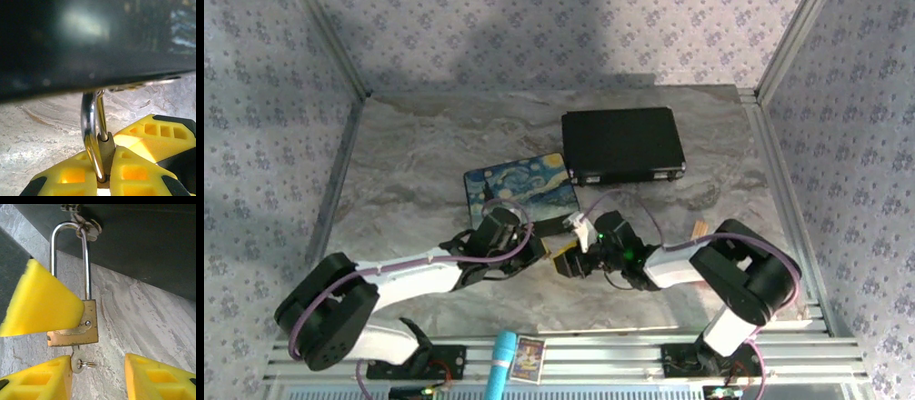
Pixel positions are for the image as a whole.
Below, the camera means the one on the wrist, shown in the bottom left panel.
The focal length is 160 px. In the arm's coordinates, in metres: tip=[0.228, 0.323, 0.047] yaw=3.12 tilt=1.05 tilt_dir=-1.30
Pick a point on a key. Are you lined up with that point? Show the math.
Key: pixel (76, 362)
Spot straight below the gripper: (118, 368)
Gap right in the picture ~ -0.009 m
Gap up in the picture ~ -0.001 m
Picture right, in the arm's axes = (cos(yaw), sin(yaw)) = (cos(3.12), sin(3.12)) = (-1.000, 0.022)
Picture up, in the arm's axes = (-sin(yaw), cos(yaw)) = (-0.022, -1.000)
Move = gap right * picture right + gap up * picture up = -0.009 * (-1.000, 0.022) + (-0.001) * (-0.022, -1.000) = (0.009, 0.001) m
Goal = tip + move = (0.228, 0.323) + (0.009, 0.001) = (0.237, 0.324) m
Length of the move = sqrt(0.009**2 + 0.001**2) = 0.009 m
Lined up (within 0.02 m)? 0.009 < 0.02, so yes
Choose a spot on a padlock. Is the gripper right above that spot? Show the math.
Padlock: pixel (74, 330)
Spot straight below the gripper: (118, 368)
Gap right in the picture ~ -0.004 m
Gap up in the picture ~ 0.014 m
Picture right, in the arm's axes = (cos(yaw), sin(yaw)) = (cos(3.12), sin(3.12)) = (-1.000, 0.022)
Picture up, in the arm's axes = (-sin(yaw), cos(yaw)) = (-0.022, -1.000)
Move = gap right * picture right + gap up * picture up = -0.004 * (-1.000, 0.022) + 0.014 * (-0.022, -1.000) = (0.004, -0.014) m
Goal = tip + move = (0.228, 0.323) + (0.004, -0.014) = (0.232, 0.309) m
Length of the move = sqrt(0.004**2 + (-0.014)**2) = 0.015 m
Lined up (within 0.02 m)? 0.015 < 0.02, so yes
